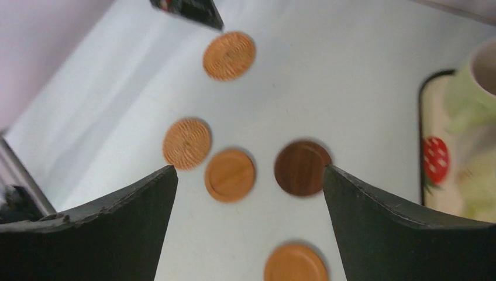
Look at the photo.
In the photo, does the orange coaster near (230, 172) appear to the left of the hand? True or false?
true

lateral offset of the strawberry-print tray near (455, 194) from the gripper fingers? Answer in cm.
right by 27.0 cm

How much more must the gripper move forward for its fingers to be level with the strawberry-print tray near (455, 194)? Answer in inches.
2.8 in

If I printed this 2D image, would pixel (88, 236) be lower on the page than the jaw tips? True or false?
true

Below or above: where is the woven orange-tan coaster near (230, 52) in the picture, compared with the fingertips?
above

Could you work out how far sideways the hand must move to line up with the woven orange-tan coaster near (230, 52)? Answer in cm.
left by 4.0 cm

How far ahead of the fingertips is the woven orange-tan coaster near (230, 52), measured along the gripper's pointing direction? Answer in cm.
37.1 cm

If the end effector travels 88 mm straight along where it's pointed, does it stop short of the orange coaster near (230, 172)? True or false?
true

